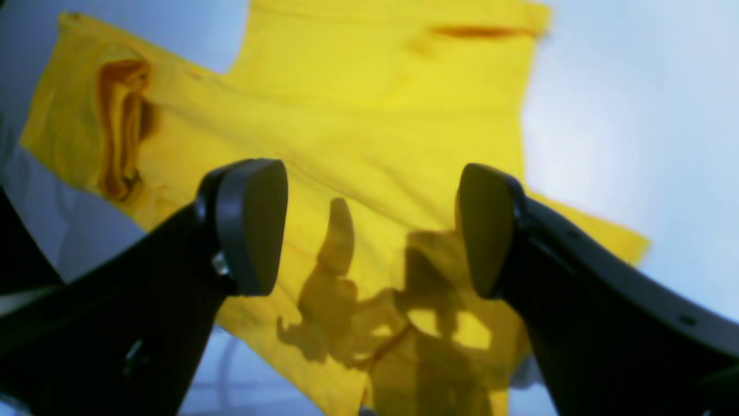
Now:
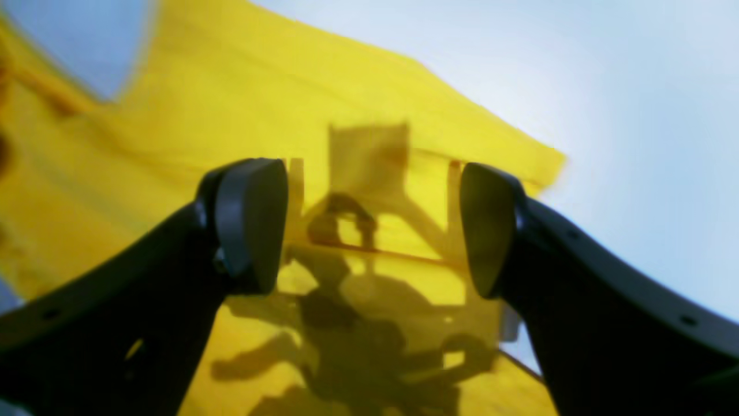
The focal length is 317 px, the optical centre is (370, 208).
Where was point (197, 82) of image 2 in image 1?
[276, 44]
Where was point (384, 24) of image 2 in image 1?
out of view
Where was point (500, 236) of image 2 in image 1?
on the gripper
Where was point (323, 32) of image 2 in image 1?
out of view
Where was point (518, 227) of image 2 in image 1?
on the gripper
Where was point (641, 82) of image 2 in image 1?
out of view
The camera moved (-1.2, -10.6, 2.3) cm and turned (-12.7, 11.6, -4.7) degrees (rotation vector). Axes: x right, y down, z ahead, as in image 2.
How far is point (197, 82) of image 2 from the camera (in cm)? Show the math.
Same point in image 1: (276, 44)
Lens distortion: small
With the camera's turn undone = (276, 44) rotated by (12.7, -11.6, 4.7) degrees = (198, -94)
Parallax in y = -94 − 82 = -176 px
Pixels from centre = -94 − 208 = -302 px
Depth = (focal length × move down − pixels from centre × move ahead) ÷ parallax = (317 × (-10.6) − (-302) × 2.3) ÷ (-176) = (-3360.2 − (-694.6)) ÷ (-176) = -2665.6 ÷ (-176) = 15.1 cm
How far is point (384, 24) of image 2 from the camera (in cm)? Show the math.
Same point in image 1: out of view, so can't triangulate
Depth ≈ 13.5 cm
